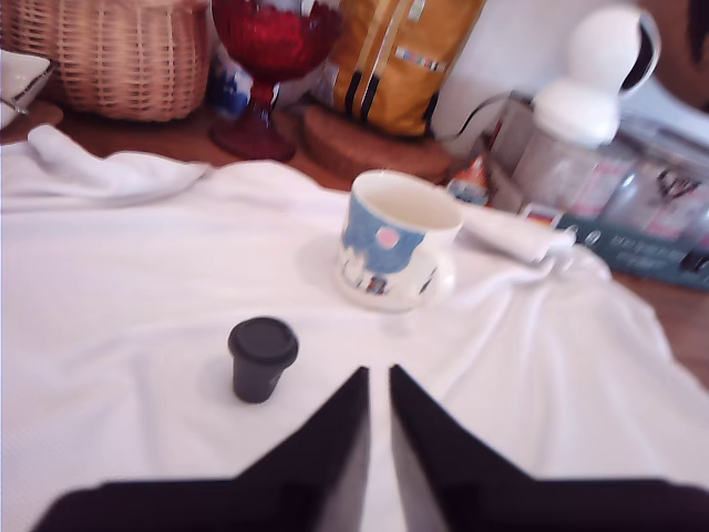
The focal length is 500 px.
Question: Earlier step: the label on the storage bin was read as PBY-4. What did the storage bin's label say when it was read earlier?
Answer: The storage bin's label read PBY-4.

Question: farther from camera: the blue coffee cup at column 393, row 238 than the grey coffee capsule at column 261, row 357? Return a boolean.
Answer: true

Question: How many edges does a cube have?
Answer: A cube has twelve edges.

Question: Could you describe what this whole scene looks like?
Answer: A white cloth is spread over a surface, with a patterned mug and a small dark, cup-shaped object resting on it. Behind them are a wicker basket, a red glass goblet, a yellow bag and some clear containers. The dark tips of a gripper reach in from the bottom.

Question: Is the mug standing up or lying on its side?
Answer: Standing upright

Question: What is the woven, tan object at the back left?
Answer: Basket

